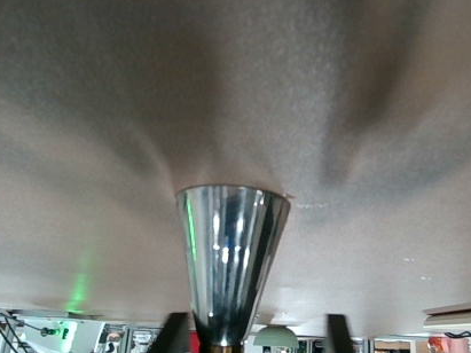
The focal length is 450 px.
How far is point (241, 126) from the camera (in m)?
0.10
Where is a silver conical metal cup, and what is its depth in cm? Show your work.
Location: (232, 224)
Edges: (233, 186), (233, 345)
Apparent span = 345 − 186 = 159 px
Actual span ≈ 5.1 cm
Depth = focal length × actual span ÷ apparent span = 450 × 5.1 ÷ 159 = 14.4 cm
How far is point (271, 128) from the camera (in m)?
0.10
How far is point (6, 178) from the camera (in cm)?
14.3
